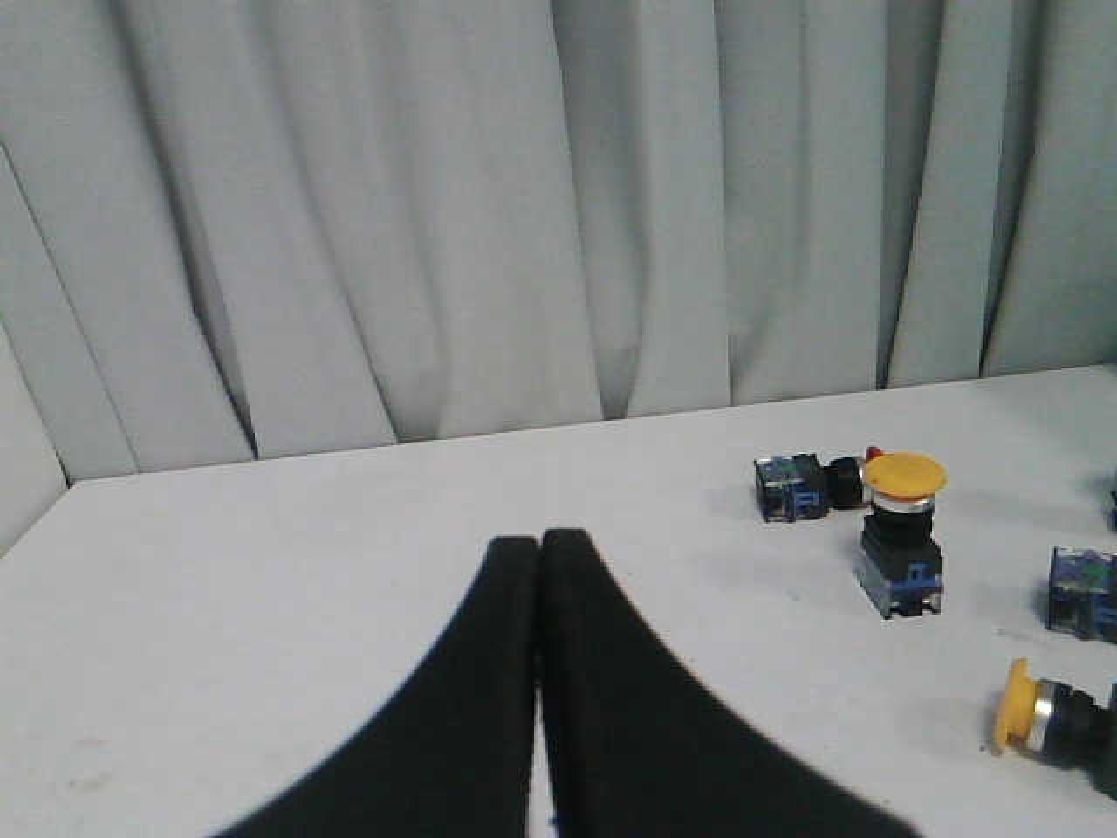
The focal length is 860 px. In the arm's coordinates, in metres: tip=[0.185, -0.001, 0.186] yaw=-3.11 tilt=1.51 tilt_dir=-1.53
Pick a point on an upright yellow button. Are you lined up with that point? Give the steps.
Upright yellow button: pixel (904, 535)
Going straight down, the gripper lands at: (556, 628)
Offset right in the image ≈ 0.162 m
Offset up in the image ≈ 0.250 m
Image right, in the arm's axes = (cos(yaw), sin(yaw)) = (cos(-3.11), sin(-3.11)) = (-1.000, -0.032)
Image up, in the arm's axes = (-sin(yaw), cos(yaw)) = (0.032, -1.000)
Move = offset right × image right + offset up × image up = 0.162 × (-1.000, -0.032) + 0.250 × (0.032, -1.000) = (-0.154, -0.255) m
Goal = tip + move = (0.185, -0.001) + (-0.154, -0.255) = (0.031, -0.256) m
Distance to move = √((-0.154)² + (-0.255)²) = 0.298 m
Lined up (within 0.02 m)? 0.298 ≥ 0.02, so no
